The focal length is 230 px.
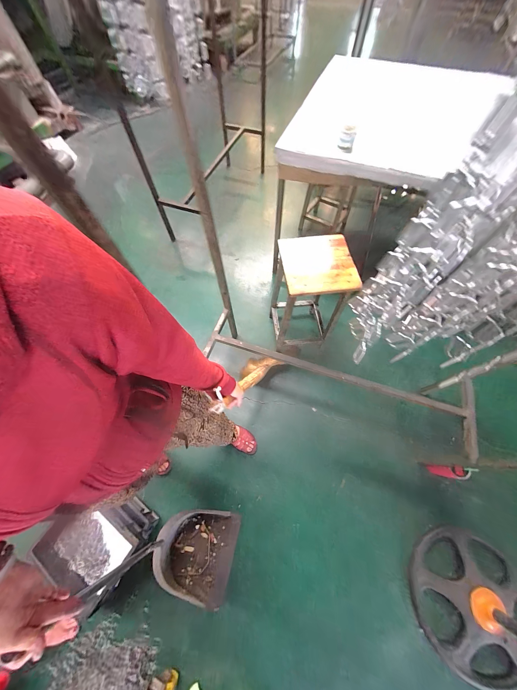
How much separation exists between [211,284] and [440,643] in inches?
83.78

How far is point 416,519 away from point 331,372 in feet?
2.783

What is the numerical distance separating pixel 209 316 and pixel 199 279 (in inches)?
12.28

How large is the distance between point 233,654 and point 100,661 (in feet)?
1.709

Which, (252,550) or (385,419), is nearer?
(252,550)

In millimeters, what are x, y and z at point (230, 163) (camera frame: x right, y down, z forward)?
(-286, -1843, 2292)

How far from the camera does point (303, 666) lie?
925 mm

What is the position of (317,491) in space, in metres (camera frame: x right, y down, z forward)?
(0.293, 0.734, 1.127)

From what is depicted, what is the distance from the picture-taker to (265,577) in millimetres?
985

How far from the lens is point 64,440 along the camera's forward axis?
7.70 inches

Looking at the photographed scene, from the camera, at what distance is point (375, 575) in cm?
102.2

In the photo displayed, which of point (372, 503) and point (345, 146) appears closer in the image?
point (345, 146)

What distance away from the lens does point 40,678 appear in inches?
34.04

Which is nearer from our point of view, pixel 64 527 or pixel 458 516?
pixel 64 527

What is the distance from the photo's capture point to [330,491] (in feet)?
3.677

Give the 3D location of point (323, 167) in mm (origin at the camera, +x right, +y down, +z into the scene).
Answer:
(296, -803, 1020)

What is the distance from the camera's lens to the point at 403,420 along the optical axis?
1.223 metres

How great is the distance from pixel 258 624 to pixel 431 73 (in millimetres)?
3093

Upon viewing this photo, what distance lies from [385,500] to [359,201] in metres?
2.283

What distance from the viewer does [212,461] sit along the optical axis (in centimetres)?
119.3

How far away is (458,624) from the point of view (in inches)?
34.28
